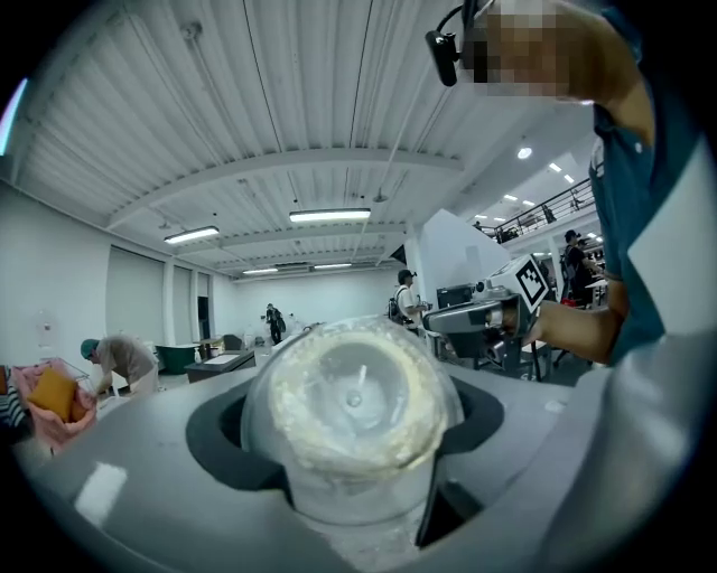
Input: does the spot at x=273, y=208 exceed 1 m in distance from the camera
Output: yes
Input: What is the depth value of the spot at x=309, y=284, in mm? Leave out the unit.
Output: 5582
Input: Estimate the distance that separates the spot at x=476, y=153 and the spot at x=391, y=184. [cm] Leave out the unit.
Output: 122.7
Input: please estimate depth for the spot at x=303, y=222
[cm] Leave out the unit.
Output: 314.1
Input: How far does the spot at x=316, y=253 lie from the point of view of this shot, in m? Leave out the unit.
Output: 5.056
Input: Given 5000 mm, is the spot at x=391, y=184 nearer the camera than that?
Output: yes
